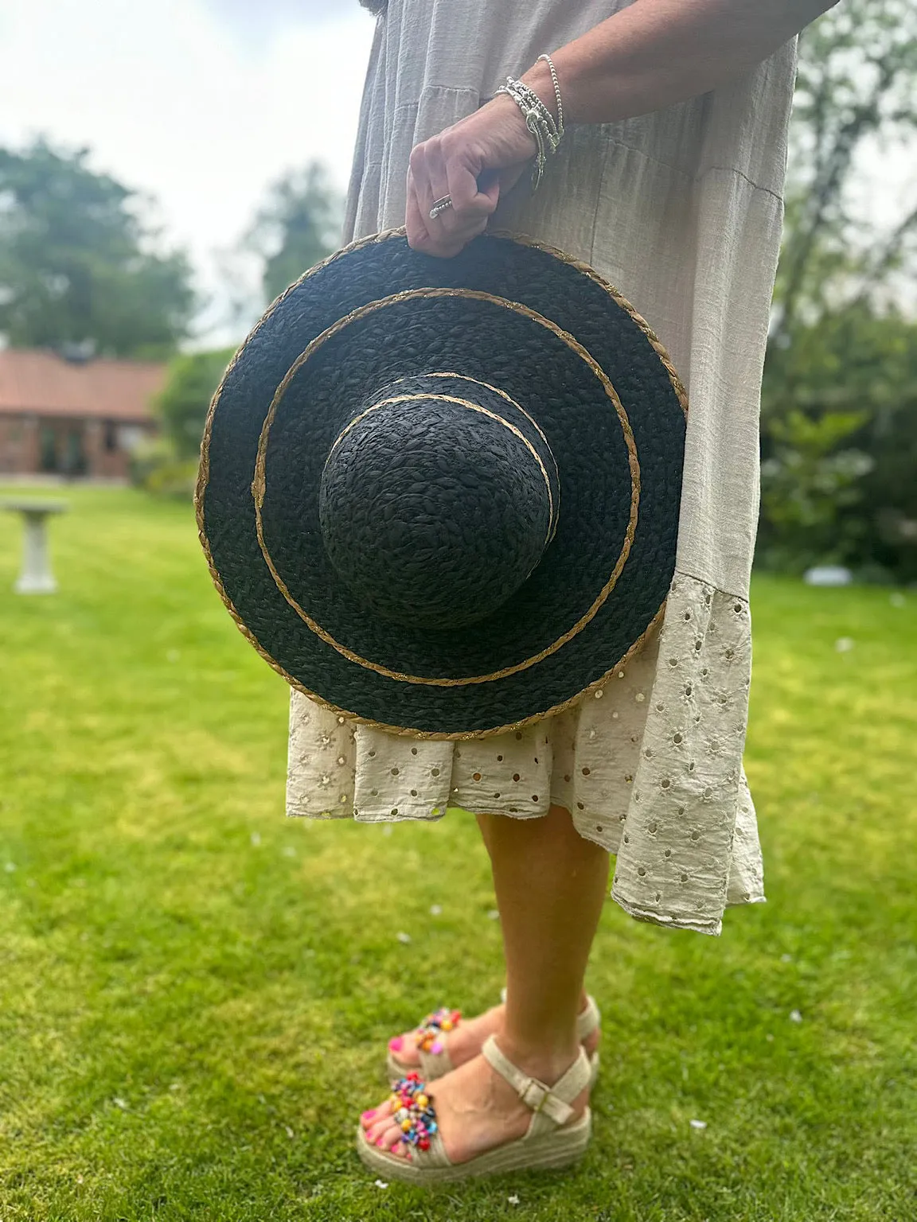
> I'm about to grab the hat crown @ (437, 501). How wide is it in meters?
About 0.184 m.
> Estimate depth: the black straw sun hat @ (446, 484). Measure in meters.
Somewhere near 0.930 m.
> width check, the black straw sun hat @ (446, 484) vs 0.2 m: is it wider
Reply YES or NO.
YES
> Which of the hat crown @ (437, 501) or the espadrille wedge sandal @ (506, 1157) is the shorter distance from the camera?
The closer one is the hat crown.
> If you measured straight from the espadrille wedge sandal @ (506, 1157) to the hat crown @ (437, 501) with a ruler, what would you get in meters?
It's about 0.708 m.
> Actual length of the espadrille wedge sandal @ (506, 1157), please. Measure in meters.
0.237 m.
